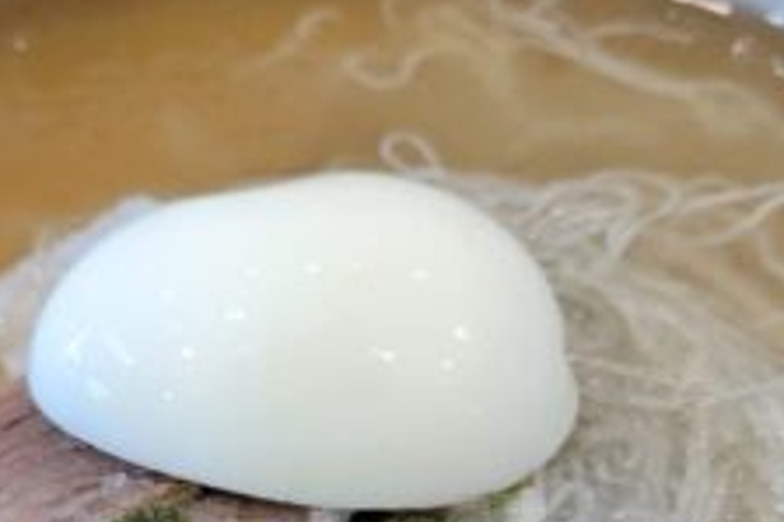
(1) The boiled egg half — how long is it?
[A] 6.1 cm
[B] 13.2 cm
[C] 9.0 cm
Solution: [A]
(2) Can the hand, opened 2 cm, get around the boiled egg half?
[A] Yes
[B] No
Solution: [B]
